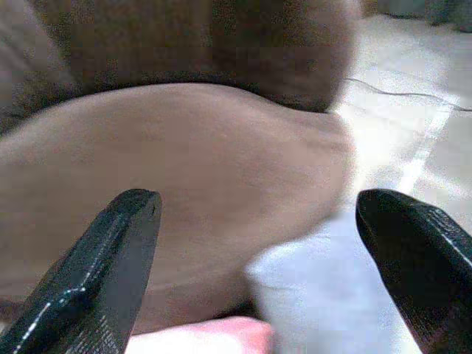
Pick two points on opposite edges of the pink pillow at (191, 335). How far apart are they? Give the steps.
Actual size ≈ 18.5 cm
Edges: (139, 335), (271, 335)
Size in the image = 271 - 139 = 132 px
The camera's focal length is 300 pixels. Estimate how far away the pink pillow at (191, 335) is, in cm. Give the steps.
Distance from the camera = focal length · actual size / size in the image = 300 · 18.5 / 132 = 42.0 cm
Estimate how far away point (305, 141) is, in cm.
50.1
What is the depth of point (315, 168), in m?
0.463
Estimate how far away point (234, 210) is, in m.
0.393
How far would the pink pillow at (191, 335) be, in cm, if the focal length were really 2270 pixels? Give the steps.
Distance from the camera = focal length · actual size / size in the image = 2270 · 18.5 / 132 = 318.1 cm
